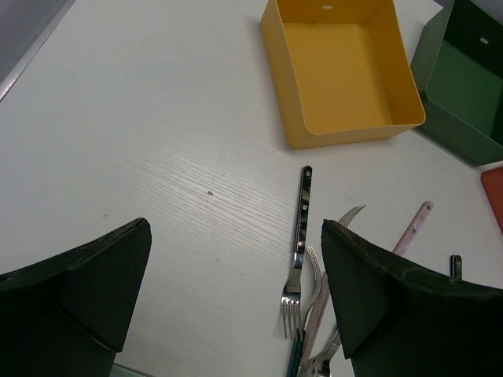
the yellow tray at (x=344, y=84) left or right of hand = Right.
the yellow tray depth along approach from fingertips = 331 millimetres.
